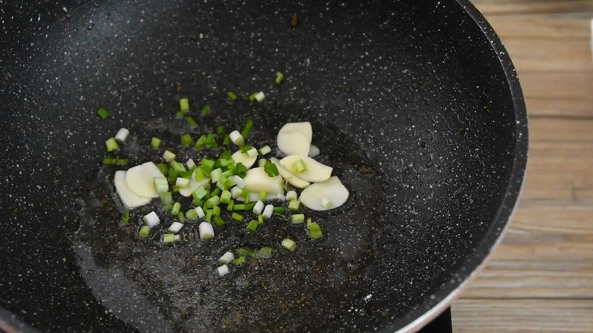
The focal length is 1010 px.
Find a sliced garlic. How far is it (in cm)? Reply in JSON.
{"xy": [311, 169], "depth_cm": 47.5}
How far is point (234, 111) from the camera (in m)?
0.507
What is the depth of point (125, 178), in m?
0.477
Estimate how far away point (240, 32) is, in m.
0.505
